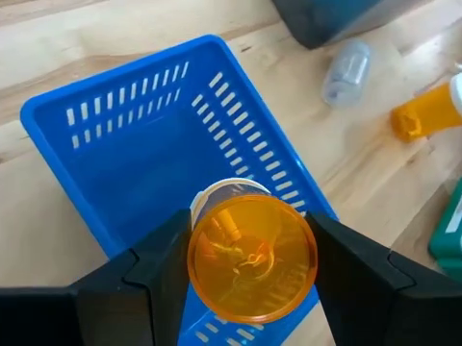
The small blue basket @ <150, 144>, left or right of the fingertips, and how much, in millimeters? 55 mm left.
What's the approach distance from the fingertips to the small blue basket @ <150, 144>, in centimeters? 10.2 cm more.
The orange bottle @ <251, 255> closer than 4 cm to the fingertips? Yep.
